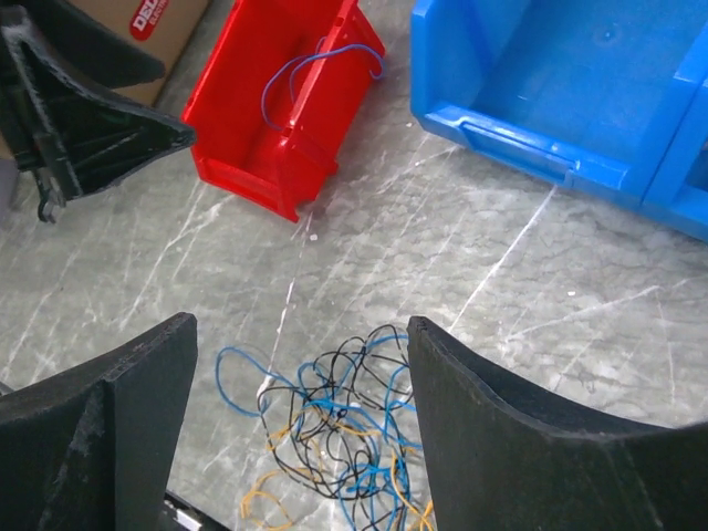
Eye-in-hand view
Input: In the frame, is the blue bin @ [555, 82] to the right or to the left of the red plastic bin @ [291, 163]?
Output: Right
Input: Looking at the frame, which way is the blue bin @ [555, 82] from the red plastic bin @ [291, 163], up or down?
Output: Up
